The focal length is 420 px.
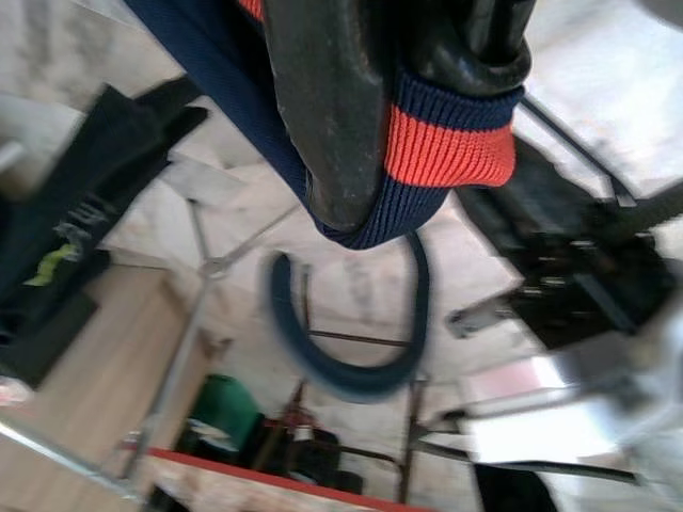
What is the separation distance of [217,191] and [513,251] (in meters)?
1.083

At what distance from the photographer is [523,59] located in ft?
0.204

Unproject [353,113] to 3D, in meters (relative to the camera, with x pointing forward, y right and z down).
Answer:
(0.062, 0.002, -0.022)

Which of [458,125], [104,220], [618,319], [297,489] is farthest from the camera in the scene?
[297,489]

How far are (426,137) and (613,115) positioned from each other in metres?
1.035

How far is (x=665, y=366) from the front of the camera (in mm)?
154

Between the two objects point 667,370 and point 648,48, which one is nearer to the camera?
point 667,370

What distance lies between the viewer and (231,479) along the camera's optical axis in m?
0.897

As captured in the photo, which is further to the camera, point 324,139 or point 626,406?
point 626,406

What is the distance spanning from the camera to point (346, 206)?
2.95 inches

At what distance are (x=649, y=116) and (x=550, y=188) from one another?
0.902 m

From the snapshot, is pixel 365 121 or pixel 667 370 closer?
pixel 365 121

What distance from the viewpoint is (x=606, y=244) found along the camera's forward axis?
0.634 ft

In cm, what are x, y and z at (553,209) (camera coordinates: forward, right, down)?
(19.8, 9.9, -2.5)

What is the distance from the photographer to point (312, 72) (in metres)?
0.062

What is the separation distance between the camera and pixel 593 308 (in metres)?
0.180

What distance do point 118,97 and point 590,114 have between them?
35.43 inches

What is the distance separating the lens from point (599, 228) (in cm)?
19.5

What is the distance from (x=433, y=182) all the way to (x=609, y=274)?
6.21 inches

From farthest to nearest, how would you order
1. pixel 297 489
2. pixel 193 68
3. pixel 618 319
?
pixel 297 489, pixel 618 319, pixel 193 68

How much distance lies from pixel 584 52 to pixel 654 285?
0.833 meters

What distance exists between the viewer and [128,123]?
0.632 meters

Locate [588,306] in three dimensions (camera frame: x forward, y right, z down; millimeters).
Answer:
(182, 107, 18)
